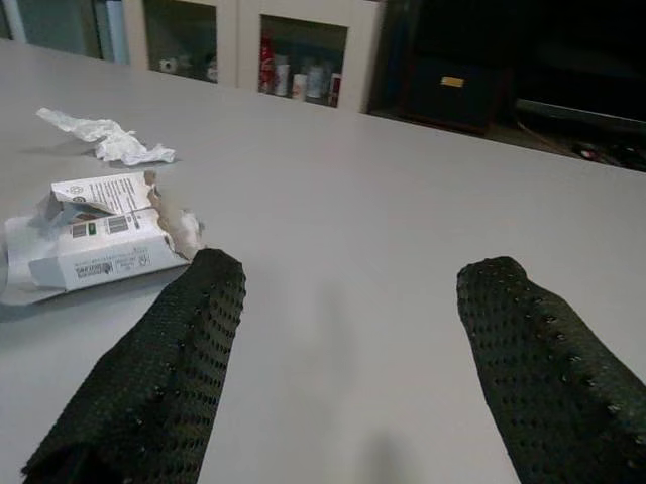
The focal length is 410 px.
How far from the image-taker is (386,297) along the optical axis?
256mm

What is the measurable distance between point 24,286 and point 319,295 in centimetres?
16.5

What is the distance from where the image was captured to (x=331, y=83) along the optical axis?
1141 millimetres

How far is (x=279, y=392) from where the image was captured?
0.187 metres

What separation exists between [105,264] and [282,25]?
1014 mm

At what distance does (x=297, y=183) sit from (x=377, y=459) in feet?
0.882

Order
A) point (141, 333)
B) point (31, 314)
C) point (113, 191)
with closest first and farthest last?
point (141, 333) → point (31, 314) → point (113, 191)

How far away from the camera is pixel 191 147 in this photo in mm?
436

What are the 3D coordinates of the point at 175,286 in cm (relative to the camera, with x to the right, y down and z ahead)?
(-2.9, 0.9, 8.0)

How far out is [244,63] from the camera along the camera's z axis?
3.556 feet

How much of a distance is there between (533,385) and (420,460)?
11.9 cm

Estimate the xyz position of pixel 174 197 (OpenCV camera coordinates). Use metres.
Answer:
(-0.123, -0.034, 0.337)

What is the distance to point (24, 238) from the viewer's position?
261 mm

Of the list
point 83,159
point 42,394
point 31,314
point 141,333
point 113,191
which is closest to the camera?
point 141,333

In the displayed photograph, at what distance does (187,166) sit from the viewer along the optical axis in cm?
39.4

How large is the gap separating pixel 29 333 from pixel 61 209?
9.5 cm

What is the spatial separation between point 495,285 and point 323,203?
28.0 cm

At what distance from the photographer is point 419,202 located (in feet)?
1.268

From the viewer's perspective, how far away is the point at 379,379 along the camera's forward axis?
0.200m

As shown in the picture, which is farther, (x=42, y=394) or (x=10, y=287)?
(x=10, y=287)

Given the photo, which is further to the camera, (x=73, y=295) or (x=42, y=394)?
(x=73, y=295)

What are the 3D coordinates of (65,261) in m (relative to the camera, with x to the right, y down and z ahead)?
(-0.133, 0.012, 0.208)

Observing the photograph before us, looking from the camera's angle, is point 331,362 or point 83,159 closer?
point 331,362
